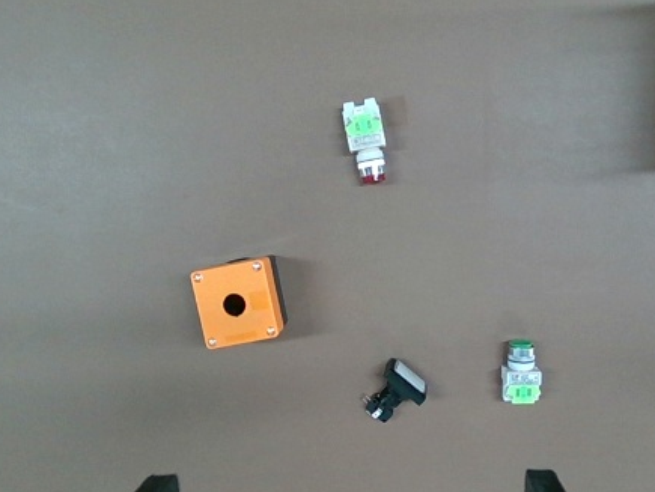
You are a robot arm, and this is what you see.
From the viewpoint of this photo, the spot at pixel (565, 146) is 23.2 in away.
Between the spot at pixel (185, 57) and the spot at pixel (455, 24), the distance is 10.9 in.
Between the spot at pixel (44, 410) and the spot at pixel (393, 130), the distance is 19.0 in.
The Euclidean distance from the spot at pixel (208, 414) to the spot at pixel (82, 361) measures 5.8 in.
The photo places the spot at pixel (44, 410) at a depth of 26.0 in.
